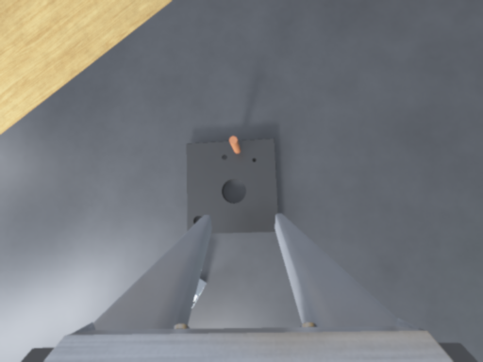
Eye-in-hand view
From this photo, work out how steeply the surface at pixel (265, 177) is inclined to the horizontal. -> 0 deg
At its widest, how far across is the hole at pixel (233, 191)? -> 1.2 inches
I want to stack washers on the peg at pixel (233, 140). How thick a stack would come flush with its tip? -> 1.7 inches
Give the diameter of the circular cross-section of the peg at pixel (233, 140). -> 0.3 inches
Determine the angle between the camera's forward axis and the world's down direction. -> 7 deg
